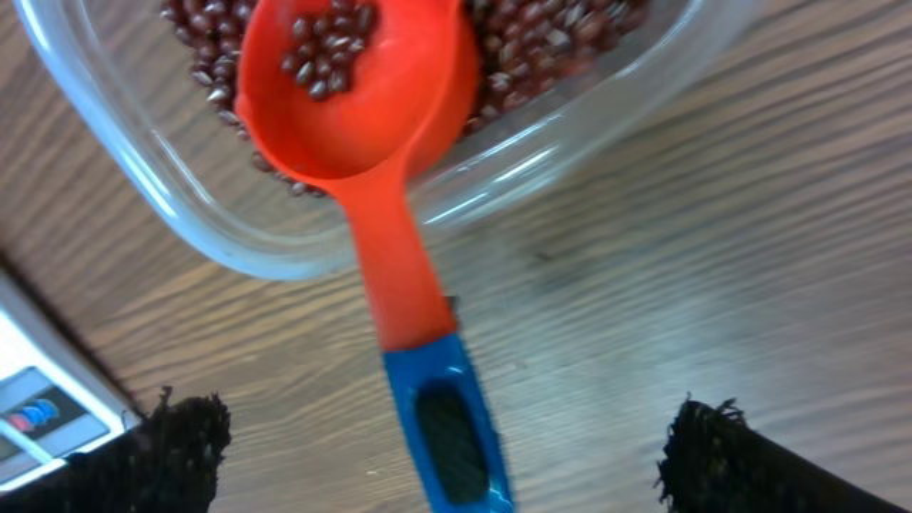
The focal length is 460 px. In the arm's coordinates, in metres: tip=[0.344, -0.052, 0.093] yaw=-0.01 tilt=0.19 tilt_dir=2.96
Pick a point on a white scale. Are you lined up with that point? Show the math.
White scale: pixel (64, 411)
Going straight down, the gripper lands at: (460, 389)
Offset right in the image ≈ -0.237 m
Offset up in the image ≈ -0.112 m
Image right, in the arm's axes = (cos(yaw), sin(yaw)) = (cos(-0.01), sin(-0.01)) = (1.000, -0.010)
Image up, in the arm's axes = (-sin(yaw), cos(yaw)) = (0.010, 1.000)
Move = offset right · image right + offset up · image up = -0.237 · (1.000, -0.010) + (-0.112) · (0.010, 1.000) = (-0.238, -0.110) m
Target = tip + move = (0.344, -0.052) + (-0.238, -0.110) = (0.106, -0.162) m
Distance to move = √((-0.238)² + (-0.110)²) = 0.262 m
Lined up (within 0.02 m)? 0.262 ≥ 0.02, so no
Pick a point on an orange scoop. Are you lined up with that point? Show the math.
Orange scoop: pixel (349, 143)
Going straight down, the gripper lands at: (460, 389)
Offset right in the image ≈ -0.040 m
Offset up in the image ≈ 0.047 m
Image right, in the arm's axes = (cos(yaw), sin(yaw)) = (cos(-0.01), sin(-0.01)) = (1.000, -0.010)
Image up, in the arm's axes = (-sin(yaw), cos(yaw)) = (0.010, 1.000)
Move = offset right · image right + offset up · image up = -0.040 · (1.000, -0.010) + 0.047 · (0.010, 1.000) = (-0.040, 0.047) m
Target = tip + move = (0.344, -0.052) + (-0.040, 0.047) = (0.304, -0.005) m
Distance to move = √((-0.040)² + 0.047²) = 0.062 m
Lined up (within 0.02 m)? 0.062 ≥ 0.02, so no
